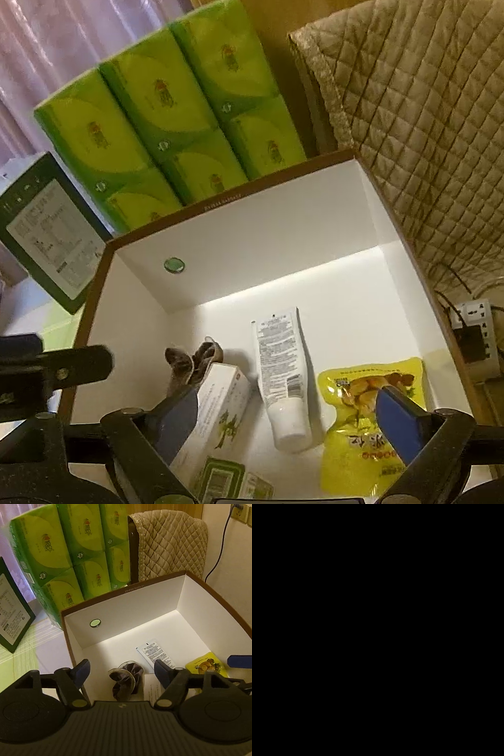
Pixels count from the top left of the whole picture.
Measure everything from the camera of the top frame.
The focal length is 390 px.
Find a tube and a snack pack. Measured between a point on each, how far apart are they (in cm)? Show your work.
Tube: pixel (283, 356), depth ≈ 32.9 cm
Snack pack: pixel (366, 429), depth ≈ 25.6 cm
Difference in the image plane ≈ 7.1 cm
Depth difference = 32.9 - 25.6 = 7.3 cm
Distance = √(difference in the image plane² + depth difference²) = √(7.1² + 7.3²) = 10.2 cm
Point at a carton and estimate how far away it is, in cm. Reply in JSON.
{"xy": [221, 408], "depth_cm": 28.4}
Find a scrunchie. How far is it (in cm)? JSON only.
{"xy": [190, 358], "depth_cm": 31.6}
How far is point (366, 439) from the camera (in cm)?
25.3
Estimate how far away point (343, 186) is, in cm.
32.6
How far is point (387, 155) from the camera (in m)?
0.504
